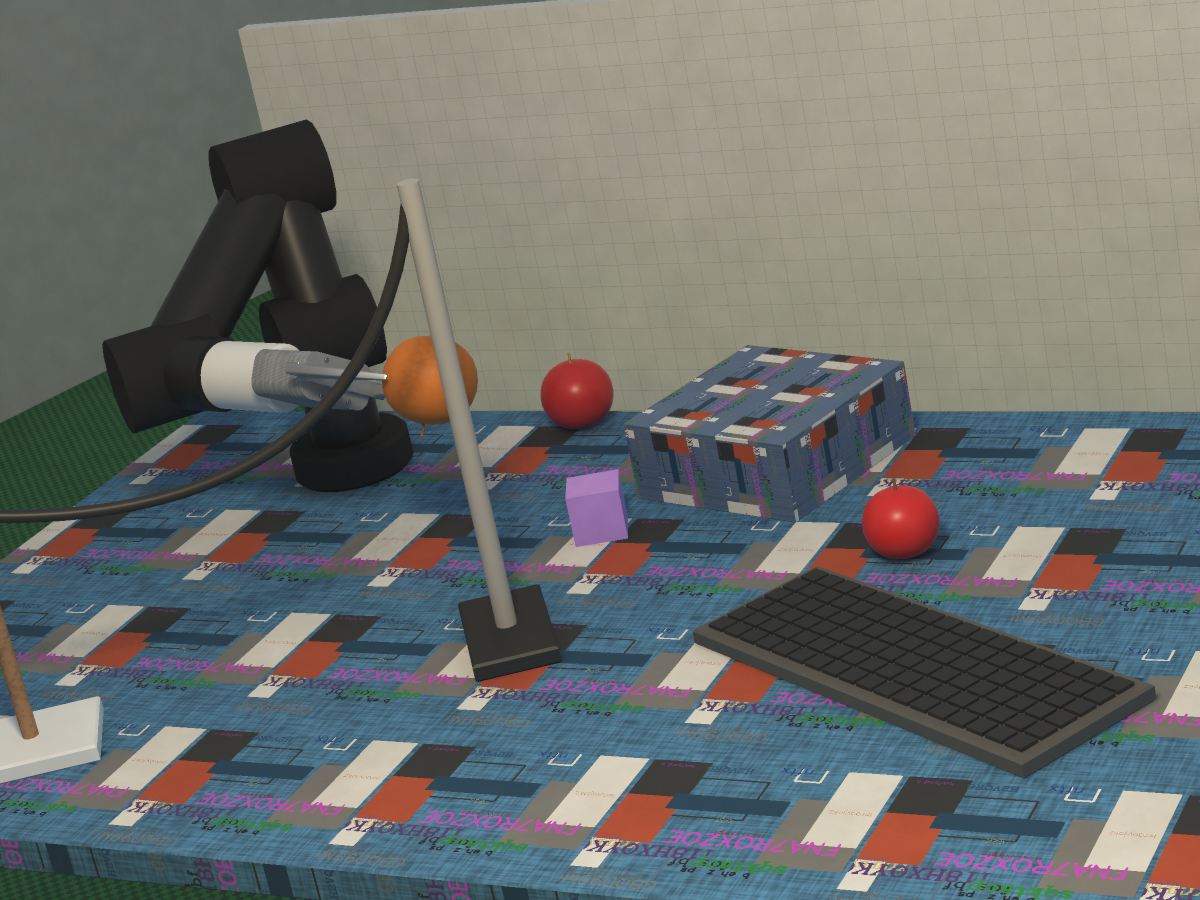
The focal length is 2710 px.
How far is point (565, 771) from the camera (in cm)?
195.5
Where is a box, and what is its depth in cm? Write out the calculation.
Position in the image: (770, 432)
Edge pixels: (631, 419), (899, 447)
Span in the image = √((899 - 631)² + (447 - 419)²) = 269 px
True span ≈ 23.6 cm
Depth = focal length · true span / span in the image = 2710 · 23.6 / 269 = 237.8 cm
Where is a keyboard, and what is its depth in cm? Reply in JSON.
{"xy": [926, 669], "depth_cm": 195.8}
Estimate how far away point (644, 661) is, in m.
2.093
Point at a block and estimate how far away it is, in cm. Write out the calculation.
Position in the image: (596, 508)
Edge pixels: (591, 474), (602, 542)
Span in the image = √((602 - 591)² + (542 - 474)²) = 69 px
True span ≈ 6.0 cm
Depth = focal length · true span / span in the image = 2710 · 6.0 / 69 = 235.7 cm
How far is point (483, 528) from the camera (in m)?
2.127
